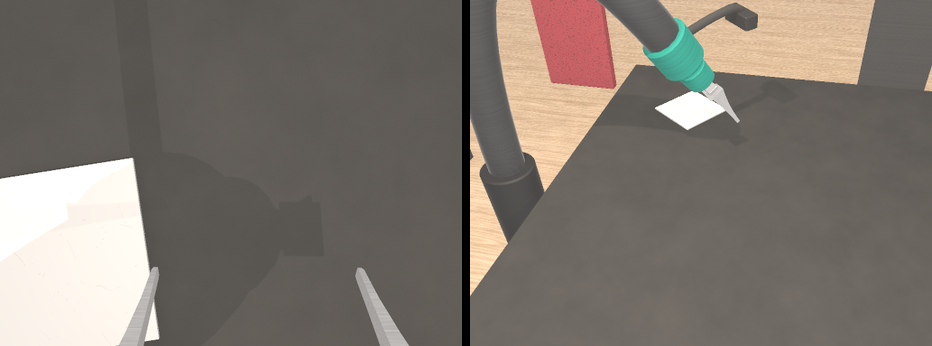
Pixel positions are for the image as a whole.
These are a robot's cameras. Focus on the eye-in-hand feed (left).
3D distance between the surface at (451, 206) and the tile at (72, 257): 21.7 centimeters
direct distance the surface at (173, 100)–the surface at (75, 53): 6.4 centimeters
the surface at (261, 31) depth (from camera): 20.3 centimeters
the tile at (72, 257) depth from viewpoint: 19.7 centimeters
